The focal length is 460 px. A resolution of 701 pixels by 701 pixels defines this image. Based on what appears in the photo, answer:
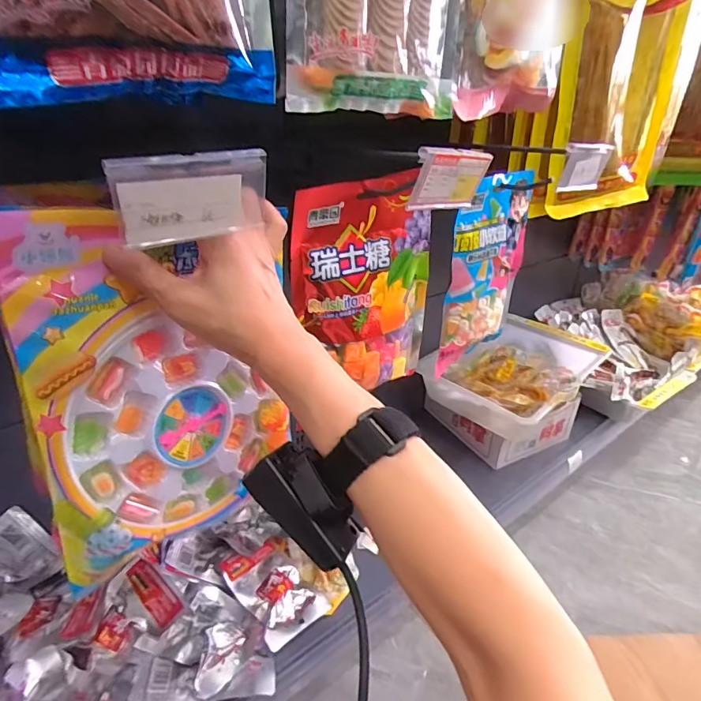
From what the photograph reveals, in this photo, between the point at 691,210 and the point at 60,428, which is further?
the point at 691,210

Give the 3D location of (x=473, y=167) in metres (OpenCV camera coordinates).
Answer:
(0.095, -0.141, 0.353)

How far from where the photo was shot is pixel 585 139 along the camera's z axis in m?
0.586

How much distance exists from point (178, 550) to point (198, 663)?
14.4 centimetres

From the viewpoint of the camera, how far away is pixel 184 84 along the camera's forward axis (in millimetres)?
287

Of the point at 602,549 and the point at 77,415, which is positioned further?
the point at 602,549

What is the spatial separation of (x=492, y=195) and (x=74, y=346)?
45.3cm

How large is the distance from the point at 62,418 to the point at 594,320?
1159mm

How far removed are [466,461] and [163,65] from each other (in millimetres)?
869

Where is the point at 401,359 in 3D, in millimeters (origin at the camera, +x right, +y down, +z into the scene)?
(57, 10, 516)

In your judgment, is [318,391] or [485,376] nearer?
[318,391]

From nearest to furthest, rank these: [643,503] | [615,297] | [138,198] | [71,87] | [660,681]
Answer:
[138,198], [71,87], [660,681], [643,503], [615,297]

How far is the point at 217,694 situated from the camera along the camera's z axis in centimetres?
52.5

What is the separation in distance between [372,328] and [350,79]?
0.712 ft

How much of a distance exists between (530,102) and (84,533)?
0.592 metres

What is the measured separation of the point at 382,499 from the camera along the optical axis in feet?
0.758

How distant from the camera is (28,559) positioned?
0.570 m

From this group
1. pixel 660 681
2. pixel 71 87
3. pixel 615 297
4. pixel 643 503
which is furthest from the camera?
pixel 615 297

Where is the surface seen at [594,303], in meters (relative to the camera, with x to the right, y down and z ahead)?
(0.705, -0.136, 1.326)

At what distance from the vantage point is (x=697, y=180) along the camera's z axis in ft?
2.949

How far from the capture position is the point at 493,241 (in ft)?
1.836

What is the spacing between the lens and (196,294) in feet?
0.854

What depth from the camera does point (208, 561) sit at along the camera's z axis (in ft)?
2.093
